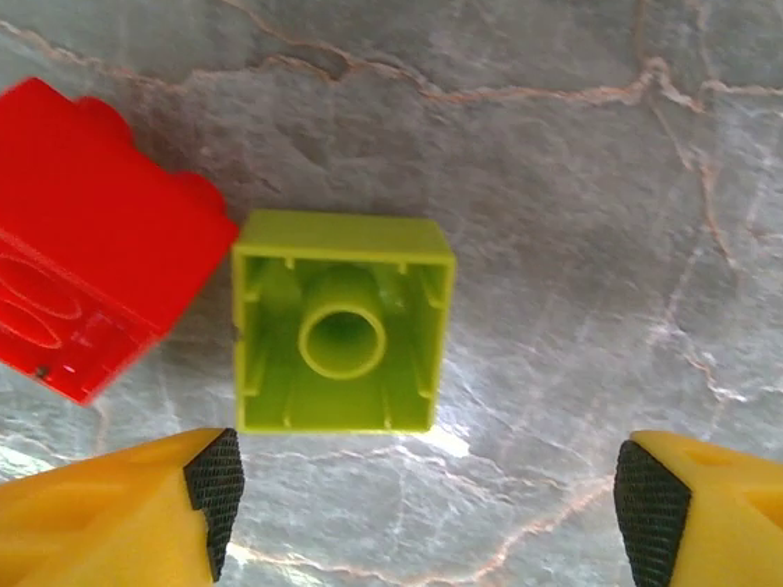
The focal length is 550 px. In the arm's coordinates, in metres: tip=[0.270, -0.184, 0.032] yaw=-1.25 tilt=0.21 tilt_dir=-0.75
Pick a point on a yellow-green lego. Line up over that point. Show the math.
Yellow-green lego: pixel (342, 324)
Spot straight below the gripper: (410, 385)
Error right in the image: about -0.013 m
Error up in the image: about 0.023 m
Image right, in the arm's axes = (cos(yaw), sin(yaw)) = (cos(-1.25), sin(-1.25)) = (0.315, -0.949)
Image up, in the arm's axes = (-sin(yaw), cos(yaw)) = (0.949, 0.315)
Move = error right * image right + error up * image up = -0.013 * (0.315, -0.949) + 0.023 * (0.949, 0.315) = (0.018, 0.020) m
New position = tip + move = (0.270, -0.184) + (0.018, 0.020) = (0.288, -0.164) m
Distance to move = sqrt(0.018^2 + 0.020^2) = 0.027 m
Already lined up (within 0.02 m)? 0.027 >= 0.02, so no
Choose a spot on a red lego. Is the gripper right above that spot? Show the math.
Red lego: pixel (80, 246)
Spot straight below the gripper: (410, 385)
Error right in the image: about -0.042 m
Error up in the image: about 0.045 m
Image right, in the arm's axes = (cos(yaw), sin(yaw)) = (cos(-1.25), sin(-1.25)) = (0.315, -0.949)
Image up, in the arm's axes = (-sin(yaw), cos(yaw)) = (0.949, 0.315)
Move = error right * image right + error up * image up = -0.042 * (0.315, -0.949) + 0.045 * (0.949, 0.315) = (0.029, 0.054) m
New position = tip + move = (0.270, -0.184) + (0.029, 0.054) = (0.299, -0.130) m
Distance to move = sqrt(0.029^2 + 0.054^2) = 0.061 m
Lined up (within 0.02 m)? 0.061 >= 0.02, so no
